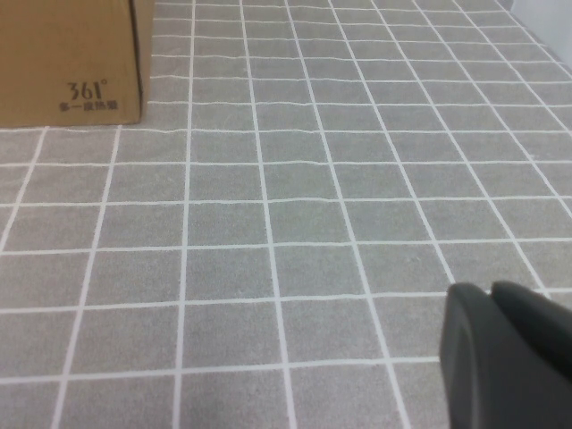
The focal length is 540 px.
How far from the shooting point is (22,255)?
0.971ft

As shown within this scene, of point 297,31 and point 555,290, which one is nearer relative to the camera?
point 555,290

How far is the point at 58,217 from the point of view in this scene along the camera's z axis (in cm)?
31.9

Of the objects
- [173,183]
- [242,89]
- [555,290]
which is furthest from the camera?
[242,89]

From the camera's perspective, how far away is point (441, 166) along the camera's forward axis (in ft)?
1.23

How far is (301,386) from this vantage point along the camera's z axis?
24.5 centimetres

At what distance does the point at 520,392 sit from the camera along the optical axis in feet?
0.24

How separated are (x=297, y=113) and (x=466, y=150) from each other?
0.420 ft

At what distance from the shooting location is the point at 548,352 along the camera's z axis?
8.6 cm

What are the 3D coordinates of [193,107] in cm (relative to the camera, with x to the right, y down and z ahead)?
(-7.0, -9.1, 41.7)

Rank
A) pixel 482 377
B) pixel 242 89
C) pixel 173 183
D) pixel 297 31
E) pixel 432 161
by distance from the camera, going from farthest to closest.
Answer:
1. pixel 297 31
2. pixel 242 89
3. pixel 432 161
4. pixel 173 183
5. pixel 482 377

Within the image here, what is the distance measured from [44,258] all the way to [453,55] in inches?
15.61

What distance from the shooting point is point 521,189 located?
36.0 centimetres

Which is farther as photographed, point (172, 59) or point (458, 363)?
point (172, 59)

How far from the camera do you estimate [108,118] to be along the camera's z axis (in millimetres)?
384

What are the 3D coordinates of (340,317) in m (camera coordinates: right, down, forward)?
(0.028, 0.046, 0.274)

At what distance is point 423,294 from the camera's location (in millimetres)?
288

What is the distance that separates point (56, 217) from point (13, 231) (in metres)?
0.02

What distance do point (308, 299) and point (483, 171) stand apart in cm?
17.1

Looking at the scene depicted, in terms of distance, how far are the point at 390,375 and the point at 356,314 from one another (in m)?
0.04

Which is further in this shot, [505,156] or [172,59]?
[172,59]

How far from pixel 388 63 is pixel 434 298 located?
0.898ft

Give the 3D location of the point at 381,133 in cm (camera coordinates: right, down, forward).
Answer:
(7.2, -6.9, 40.3)
